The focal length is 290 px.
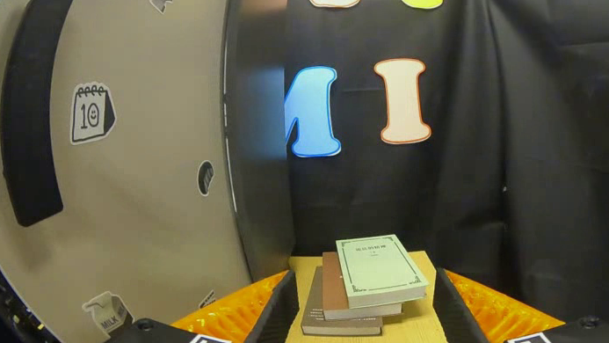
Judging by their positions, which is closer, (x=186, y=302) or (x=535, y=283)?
(x=186, y=302)

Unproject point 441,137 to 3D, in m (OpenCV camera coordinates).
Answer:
(0.431, -0.121, 0.807)

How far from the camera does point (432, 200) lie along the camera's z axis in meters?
0.851

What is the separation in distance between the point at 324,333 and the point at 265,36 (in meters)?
0.634

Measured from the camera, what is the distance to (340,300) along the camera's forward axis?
1.564 feet

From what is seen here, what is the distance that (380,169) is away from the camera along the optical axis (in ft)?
2.756

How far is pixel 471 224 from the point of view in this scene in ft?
2.625

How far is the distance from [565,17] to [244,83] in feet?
2.681

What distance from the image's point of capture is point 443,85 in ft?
2.553

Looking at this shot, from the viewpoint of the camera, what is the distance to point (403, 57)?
0.774 metres

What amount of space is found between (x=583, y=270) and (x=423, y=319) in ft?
1.573

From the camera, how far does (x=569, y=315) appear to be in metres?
0.418

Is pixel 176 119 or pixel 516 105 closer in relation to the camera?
pixel 176 119

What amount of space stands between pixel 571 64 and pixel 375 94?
1.932 ft

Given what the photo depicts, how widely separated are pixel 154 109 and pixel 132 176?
2.80 inches

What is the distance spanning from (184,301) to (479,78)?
37.74 inches

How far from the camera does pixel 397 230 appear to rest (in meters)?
0.872

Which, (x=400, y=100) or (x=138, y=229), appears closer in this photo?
(x=138, y=229)

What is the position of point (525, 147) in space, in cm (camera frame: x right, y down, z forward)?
(61.5, -7.3, 60.8)

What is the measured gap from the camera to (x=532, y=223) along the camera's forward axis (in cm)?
59.0

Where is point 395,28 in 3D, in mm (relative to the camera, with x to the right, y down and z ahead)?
(270, -524, 762)
